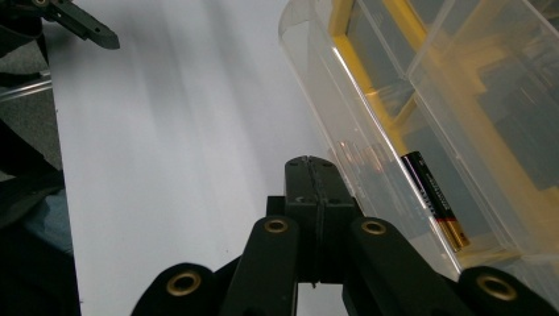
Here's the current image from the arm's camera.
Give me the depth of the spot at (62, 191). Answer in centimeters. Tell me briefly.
The spot at (62, 191) is at a depth of 36.3 centimeters.

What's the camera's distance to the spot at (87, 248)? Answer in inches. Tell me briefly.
Measured from the camera, the spot at (87, 248) is 10.1 inches away.

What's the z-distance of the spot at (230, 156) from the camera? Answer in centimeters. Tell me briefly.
The range from the camera to the spot at (230, 156) is 29.0 centimeters.

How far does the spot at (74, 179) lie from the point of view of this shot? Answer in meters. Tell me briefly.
Looking through the camera, the spot at (74, 179) is about 0.280 meters away.

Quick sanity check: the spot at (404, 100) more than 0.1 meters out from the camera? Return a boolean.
true

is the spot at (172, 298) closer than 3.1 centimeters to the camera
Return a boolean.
false

